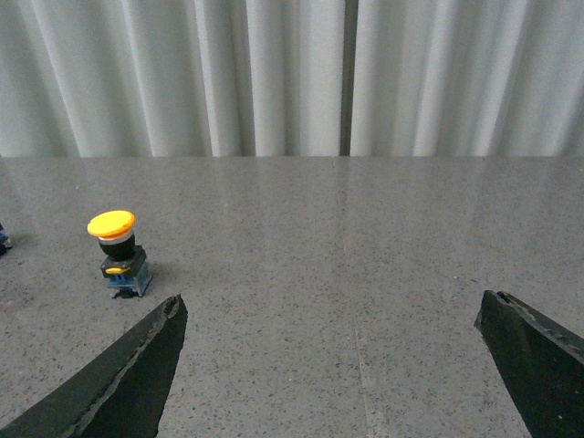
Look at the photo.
Report the depth value at point (x=303, y=400). Report lengths in cm. No need to be exact. Tell me briefly.
Answer: About 25 centimeters from the camera.
Can you tell how much farther the camera is from point (x=271, y=292) than from point (x=267, y=369)? Report lengths in cm. No need to be exact. Tell me briefly.
Answer: The gap is 7 centimeters.
What's the front-to-back distance from point (x=568, y=317) to point (x=380, y=102), relative to the camera? Report lengths in cm. No need to be exact. Tell me briefly.
Answer: Close to 32 centimeters.
